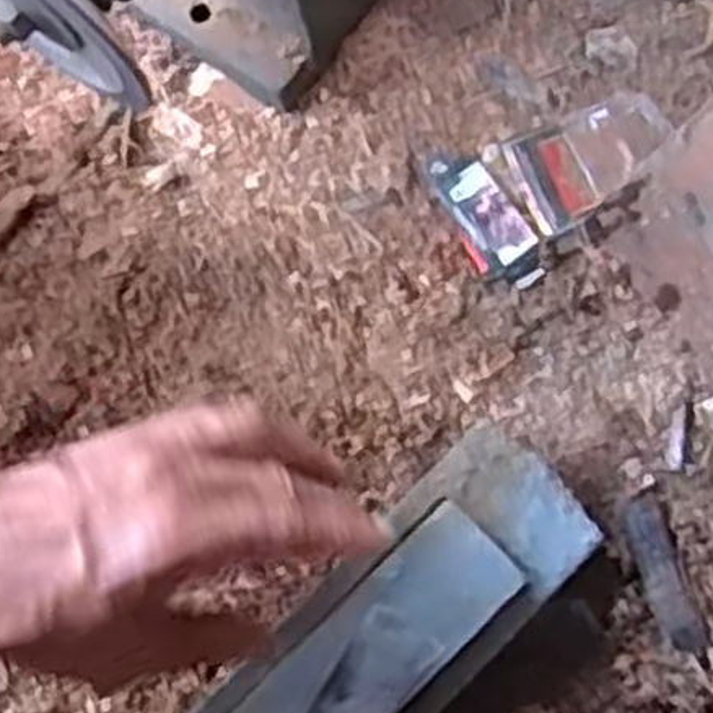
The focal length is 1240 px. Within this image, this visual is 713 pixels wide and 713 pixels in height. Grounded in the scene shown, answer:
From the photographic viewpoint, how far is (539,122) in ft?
1.99

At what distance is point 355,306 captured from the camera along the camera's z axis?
592 millimetres

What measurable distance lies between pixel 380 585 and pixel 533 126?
237 mm

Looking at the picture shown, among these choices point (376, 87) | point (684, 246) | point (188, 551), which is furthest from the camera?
point (376, 87)

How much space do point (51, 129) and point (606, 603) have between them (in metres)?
0.35

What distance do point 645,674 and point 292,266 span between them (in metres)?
0.25

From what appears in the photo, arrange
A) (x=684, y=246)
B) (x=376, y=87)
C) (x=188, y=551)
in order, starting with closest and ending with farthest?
1. (x=188, y=551)
2. (x=684, y=246)
3. (x=376, y=87)

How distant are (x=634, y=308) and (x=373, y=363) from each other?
5.05 inches

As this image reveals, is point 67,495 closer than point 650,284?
Yes

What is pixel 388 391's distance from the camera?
591 mm

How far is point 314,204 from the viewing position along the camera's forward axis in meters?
0.60

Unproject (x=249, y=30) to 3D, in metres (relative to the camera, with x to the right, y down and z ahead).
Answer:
(-0.052, -0.160, 0.604)

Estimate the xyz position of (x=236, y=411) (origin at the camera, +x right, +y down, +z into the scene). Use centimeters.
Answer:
(-4.6, 2.1, 48.0)

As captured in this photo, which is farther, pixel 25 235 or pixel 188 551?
pixel 25 235

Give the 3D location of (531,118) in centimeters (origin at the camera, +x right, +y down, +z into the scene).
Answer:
(8.7, -11.8, 60.8)

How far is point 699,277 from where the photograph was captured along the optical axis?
56.0cm

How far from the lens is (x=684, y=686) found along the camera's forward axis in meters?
0.55

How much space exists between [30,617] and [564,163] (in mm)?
328

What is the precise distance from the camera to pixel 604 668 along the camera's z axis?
0.57 m

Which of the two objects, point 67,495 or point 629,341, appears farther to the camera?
point 629,341

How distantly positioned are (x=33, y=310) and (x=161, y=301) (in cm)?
6.1

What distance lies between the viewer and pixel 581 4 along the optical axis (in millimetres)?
617

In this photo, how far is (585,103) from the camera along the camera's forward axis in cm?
61.3
